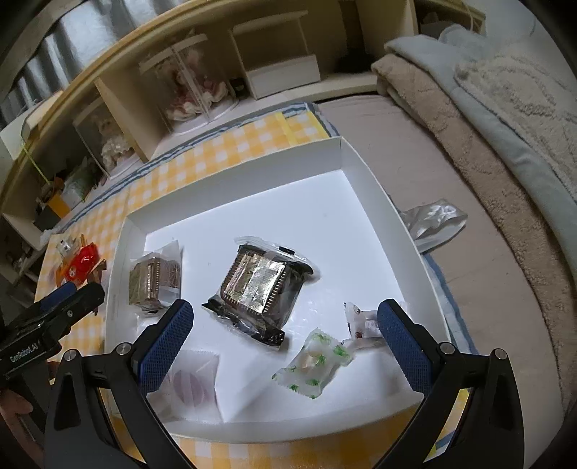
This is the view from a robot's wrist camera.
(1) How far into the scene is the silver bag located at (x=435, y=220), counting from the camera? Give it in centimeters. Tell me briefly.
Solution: The silver bag located at (x=435, y=220) has a depth from the camera of 20.8 centimeters.
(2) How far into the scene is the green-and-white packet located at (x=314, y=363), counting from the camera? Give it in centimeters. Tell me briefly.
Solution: The green-and-white packet located at (x=314, y=363) has a depth from the camera of 14.5 centimeters.
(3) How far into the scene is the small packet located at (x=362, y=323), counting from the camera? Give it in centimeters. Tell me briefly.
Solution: The small packet located at (x=362, y=323) has a depth from the camera of 15.4 centimeters.
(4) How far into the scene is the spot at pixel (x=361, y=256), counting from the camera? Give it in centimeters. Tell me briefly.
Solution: The spot at pixel (x=361, y=256) has a depth from the camera of 20.4 centimeters.
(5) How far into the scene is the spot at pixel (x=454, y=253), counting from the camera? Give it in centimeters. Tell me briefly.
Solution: The spot at pixel (x=454, y=253) has a depth from the camera of 19.4 centimeters.
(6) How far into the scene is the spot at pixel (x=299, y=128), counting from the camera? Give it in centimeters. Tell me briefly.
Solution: The spot at pixel (x=299, y=128) has a depth from the camera of 32.1 centimeters.
